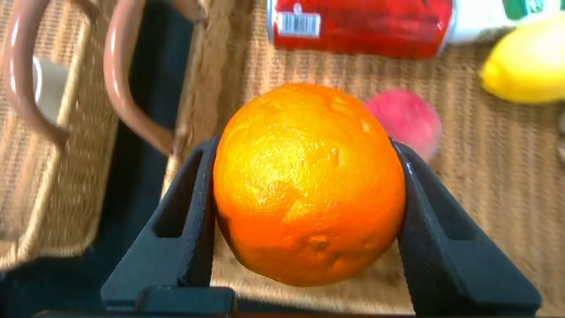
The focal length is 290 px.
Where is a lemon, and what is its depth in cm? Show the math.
Pixel: (525, 66)
Edge pixels: (522, 25), (522, 102)
Span in pixels = 102 - 25 = 77 px
Actual span ≈ 6.1 cm
Depth = focal length * actual span / span in pixels = 290 * 6.1 / 77 = 23.0 cm
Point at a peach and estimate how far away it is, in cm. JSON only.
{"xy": [406, 119], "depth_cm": 20.1}
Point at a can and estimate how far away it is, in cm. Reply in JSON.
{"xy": [357, 22], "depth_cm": 23.4}
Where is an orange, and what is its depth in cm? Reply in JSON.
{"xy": [309, 181], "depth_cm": 7.6}
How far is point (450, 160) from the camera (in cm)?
26.0
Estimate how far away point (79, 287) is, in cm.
26.3
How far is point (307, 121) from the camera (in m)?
0.085
